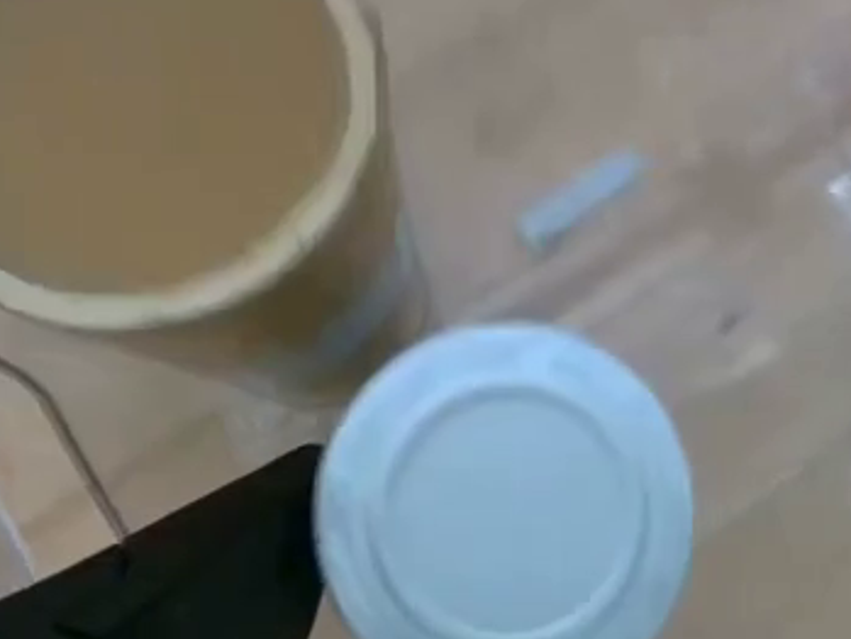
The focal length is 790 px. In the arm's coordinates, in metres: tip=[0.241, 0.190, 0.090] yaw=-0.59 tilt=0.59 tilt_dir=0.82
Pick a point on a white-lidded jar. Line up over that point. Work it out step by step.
White-lidded jar: pixel (501, 508)
Where the gripper would land: (591, 464)
Error right in the picture ~ -0.015 m
Error up in the picture ~ -0.005 m
Picture right, in the arm's axes = (cos(yaw), sin(yaw)) = (cos(-0.59), sin(-0.59)) = (0.831, -0.556)
Picture up, in the arm's axes = (-sin(yaw), cos(yaw)) = (0.556, 0.831)
Move = error right * picture right + error up * picture up = -0.015 * (0.831, -0.556) + (-0.005) * (0.556, 0.831) = (-0.015, 0.004) m
New position = tip + move = (0.241, 0.190) + (-0.015, 0.004) = (0.226, 0.194) m
Length of the move = sqrt((-0.015)**2 + 0.004**2) = 0.016 m
Already lined up (within 0.02 m)? 0.016 < 0.02, so yes
